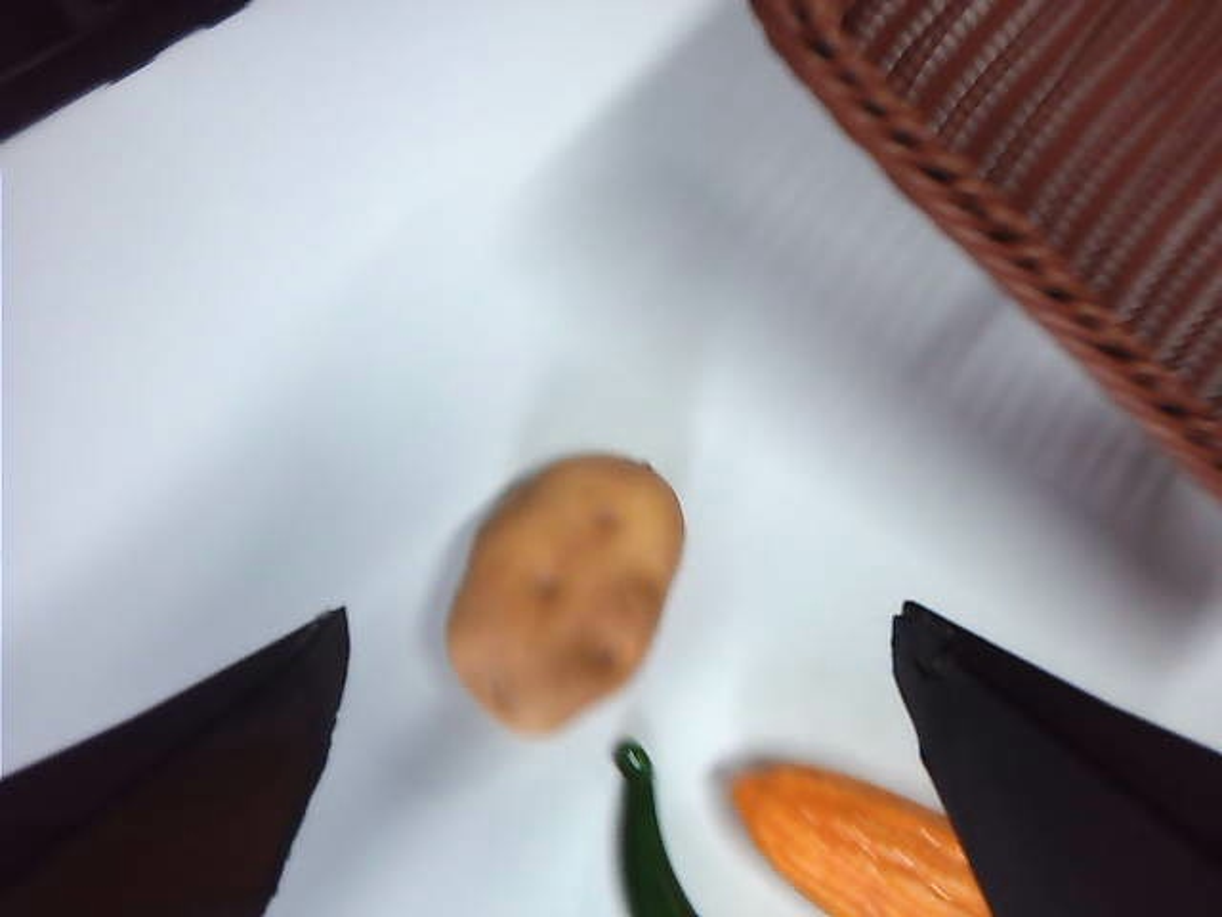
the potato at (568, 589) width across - 0.064 meters
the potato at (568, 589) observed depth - 0.259 meters
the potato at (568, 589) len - 0.090 meters
